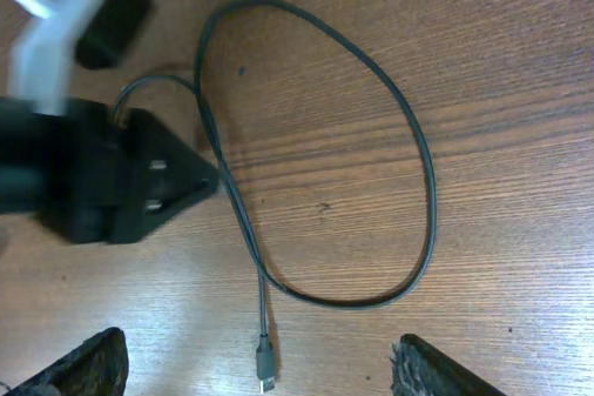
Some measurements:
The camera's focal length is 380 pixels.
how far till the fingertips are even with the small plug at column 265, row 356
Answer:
6.2 in
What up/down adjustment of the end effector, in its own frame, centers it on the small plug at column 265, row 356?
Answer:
down 6.4 in
